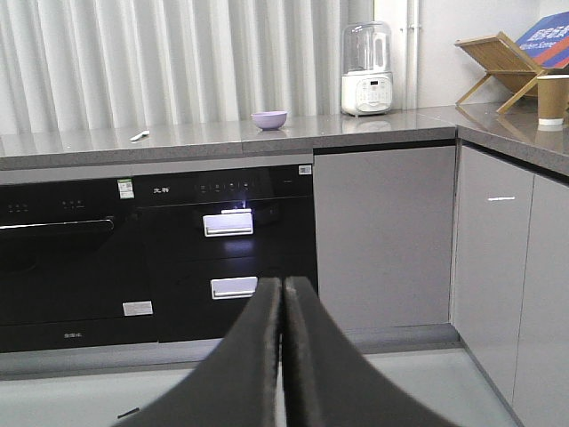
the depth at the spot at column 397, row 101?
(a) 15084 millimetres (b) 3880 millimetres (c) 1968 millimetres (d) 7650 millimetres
(c) 1968 millimetres
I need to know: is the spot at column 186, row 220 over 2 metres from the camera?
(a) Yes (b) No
(b) No
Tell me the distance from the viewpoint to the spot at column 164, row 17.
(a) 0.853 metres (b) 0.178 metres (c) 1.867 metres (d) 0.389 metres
(c) 1.867 metres
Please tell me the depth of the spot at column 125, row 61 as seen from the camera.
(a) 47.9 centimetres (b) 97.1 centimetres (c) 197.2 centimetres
(c) 197.2 centimetres
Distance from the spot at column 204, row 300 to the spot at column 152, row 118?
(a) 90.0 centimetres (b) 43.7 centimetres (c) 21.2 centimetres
(a) 90.0 centimetres
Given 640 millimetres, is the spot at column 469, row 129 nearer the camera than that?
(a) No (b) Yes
(a) No
